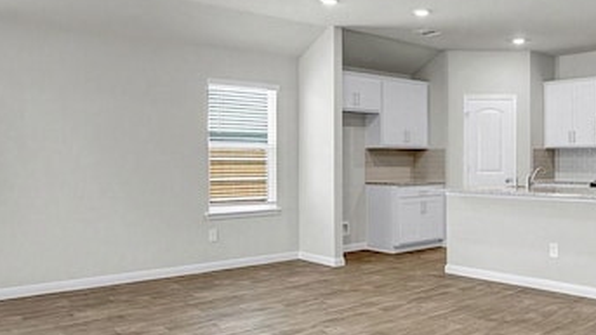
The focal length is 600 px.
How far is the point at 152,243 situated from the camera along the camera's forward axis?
624cm

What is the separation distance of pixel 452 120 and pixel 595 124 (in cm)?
182

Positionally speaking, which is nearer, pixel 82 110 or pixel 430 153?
pixel 82 110

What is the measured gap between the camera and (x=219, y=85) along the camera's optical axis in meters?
6.67

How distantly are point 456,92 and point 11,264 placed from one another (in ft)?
17.6

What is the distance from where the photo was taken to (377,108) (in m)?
7.52

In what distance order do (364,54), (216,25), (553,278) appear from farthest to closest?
(364,54) → (216,25) → (553,278)

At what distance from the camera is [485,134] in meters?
7.73

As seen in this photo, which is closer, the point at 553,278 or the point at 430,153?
the point at 553,278

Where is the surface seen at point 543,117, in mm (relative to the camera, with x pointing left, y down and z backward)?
(-3340, -685, -7860)

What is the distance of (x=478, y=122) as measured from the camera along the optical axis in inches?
305

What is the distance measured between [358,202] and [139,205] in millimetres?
2817

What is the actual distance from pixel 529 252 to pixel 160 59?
4.03m

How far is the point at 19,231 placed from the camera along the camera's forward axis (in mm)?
5569

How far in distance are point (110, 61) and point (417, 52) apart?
12.4 feet

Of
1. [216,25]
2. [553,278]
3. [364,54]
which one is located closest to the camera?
[553,278]

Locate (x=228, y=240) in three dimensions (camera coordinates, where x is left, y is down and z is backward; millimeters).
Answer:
(724, 782, -6697)

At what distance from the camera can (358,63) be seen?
766 centimetres

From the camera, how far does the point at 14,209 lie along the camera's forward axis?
5.54 meters

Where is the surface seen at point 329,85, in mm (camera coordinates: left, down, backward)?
(-354, -895, -6592)

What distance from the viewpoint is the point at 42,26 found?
562 centimetres

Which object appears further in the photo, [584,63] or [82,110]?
[584,63]

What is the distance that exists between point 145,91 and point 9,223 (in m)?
1.67
